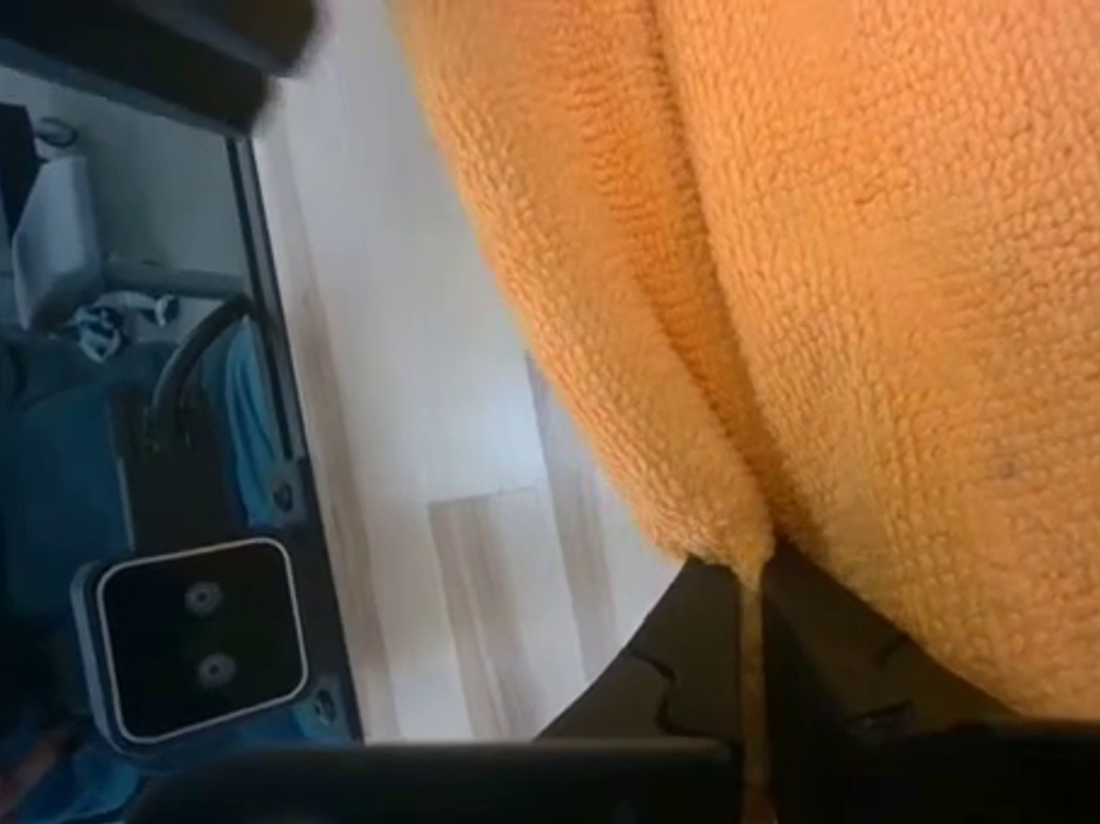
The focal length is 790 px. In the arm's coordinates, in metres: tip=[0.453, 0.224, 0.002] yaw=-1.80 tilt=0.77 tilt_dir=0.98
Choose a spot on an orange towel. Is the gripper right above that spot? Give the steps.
Orange towel: at (728, 522)
Going straight down, the gripper lands at: (736, 567)
Gap right in the picture ≈ 0.009 m
Gap up in the picture ≈ 0.009 m
Picture right, in the arm's axes = (cos(yaw), sin(yaw)) = (cos(-1.80), sin(-1.80)) = (-0.227, -0.974)
Picture up, in the arm's axes = (-sin(yaw), cos(yaw)) = (0.974, -0.227)
Move = gap right × picture right + gap up × picture up = 0.009 × (-0.227, -0.974) + 0.009 × (0.974, -0.227) = (0.007, -0.011) m
New position = tip + move = (0.453, 0.224) + (0.007, -0.011) = (0.460, 0.213) m
Distance to move = √(0.007² + (-0.011)²) = 0.013 m
Lined up (within 0.02 m)? 0.013 < 0.02, so yes
